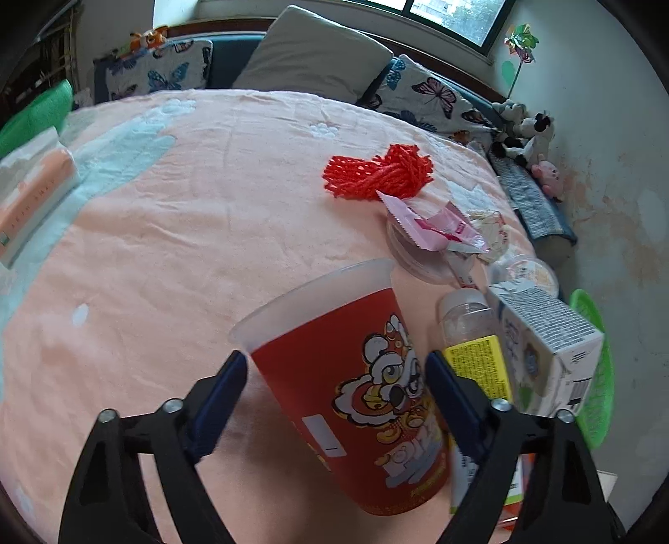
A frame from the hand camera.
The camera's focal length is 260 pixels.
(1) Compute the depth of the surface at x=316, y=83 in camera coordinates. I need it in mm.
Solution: 752
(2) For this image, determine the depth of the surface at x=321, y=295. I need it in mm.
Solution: 91
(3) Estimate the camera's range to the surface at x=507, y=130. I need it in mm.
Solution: 921
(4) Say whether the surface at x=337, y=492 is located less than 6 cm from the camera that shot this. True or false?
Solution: false
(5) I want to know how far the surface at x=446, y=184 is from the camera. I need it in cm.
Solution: 32
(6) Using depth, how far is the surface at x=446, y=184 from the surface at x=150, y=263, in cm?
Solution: 36
